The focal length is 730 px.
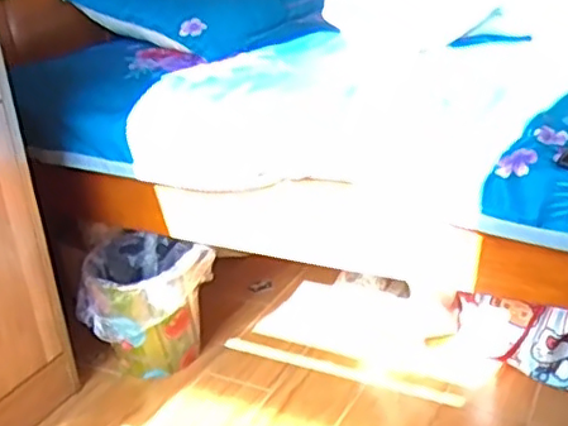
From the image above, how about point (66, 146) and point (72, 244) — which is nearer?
point (66, 146)

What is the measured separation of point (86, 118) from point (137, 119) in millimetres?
116

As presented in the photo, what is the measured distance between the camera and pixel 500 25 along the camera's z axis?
1.60 m

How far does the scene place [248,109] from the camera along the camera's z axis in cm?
131.6

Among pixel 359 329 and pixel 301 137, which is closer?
pixel 301 137

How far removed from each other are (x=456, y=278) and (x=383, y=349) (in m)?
0.21

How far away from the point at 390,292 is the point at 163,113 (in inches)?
24.39

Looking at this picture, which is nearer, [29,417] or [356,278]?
[29,417]

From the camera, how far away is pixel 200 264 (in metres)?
1.43

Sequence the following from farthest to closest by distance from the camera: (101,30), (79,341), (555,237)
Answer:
(101,30)
(79,341)
(555,237)

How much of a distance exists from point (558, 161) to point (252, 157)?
0.55 metres

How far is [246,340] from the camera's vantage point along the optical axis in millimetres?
1548

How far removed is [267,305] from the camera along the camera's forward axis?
5.481 ft

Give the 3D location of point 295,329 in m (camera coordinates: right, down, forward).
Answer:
(0.025, 0.252, 1.581)

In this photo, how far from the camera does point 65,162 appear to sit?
4.735 feet

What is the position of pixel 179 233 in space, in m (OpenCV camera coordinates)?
(-0.204, 0.040, 1.433)

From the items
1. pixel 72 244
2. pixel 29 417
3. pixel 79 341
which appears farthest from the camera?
pixel 72 244

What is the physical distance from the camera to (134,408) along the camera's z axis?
1.38 meters

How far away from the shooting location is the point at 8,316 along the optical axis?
4.265 ft

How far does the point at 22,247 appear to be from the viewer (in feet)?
4.35

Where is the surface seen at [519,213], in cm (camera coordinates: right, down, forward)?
(33.4, 0.0, 101.9)

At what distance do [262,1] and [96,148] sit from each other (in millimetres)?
741

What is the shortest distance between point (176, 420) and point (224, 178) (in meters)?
0.45
